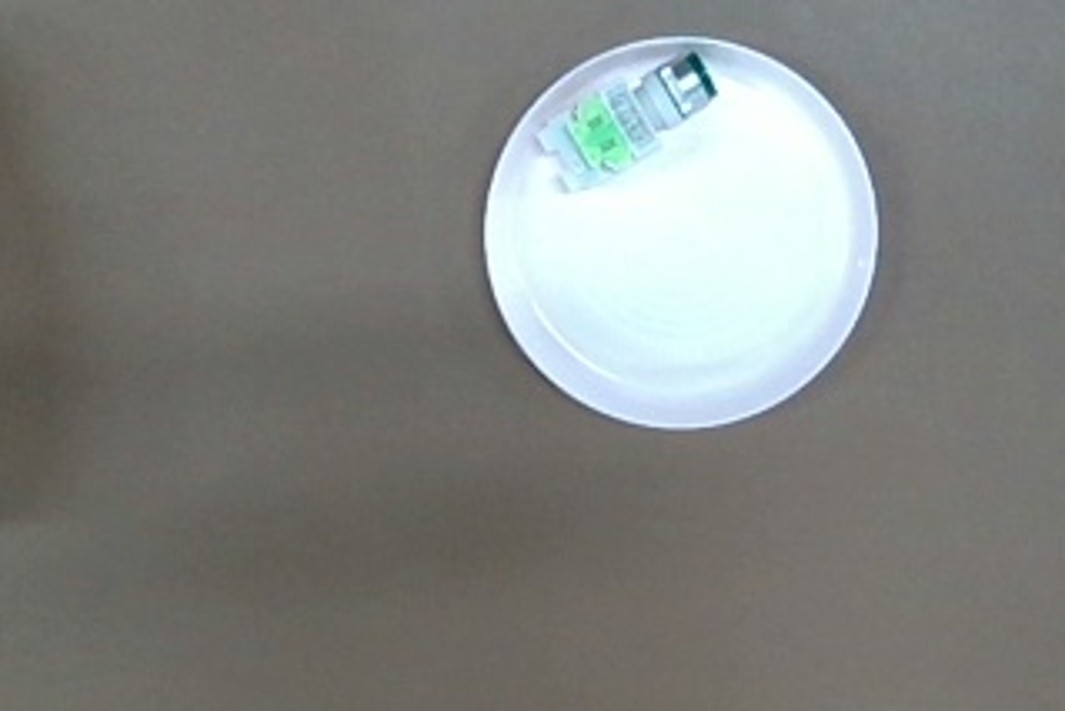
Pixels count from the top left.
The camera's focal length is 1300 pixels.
To be placed on the plate near (686, 288), does the green-and-silver component have to go down or up in the frame? Answer in JSON. -> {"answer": "down"}
Would the gripper, opening to 20 inches, be wide enough for the plate near (686, 288)? Answer in JSON. -> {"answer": true}
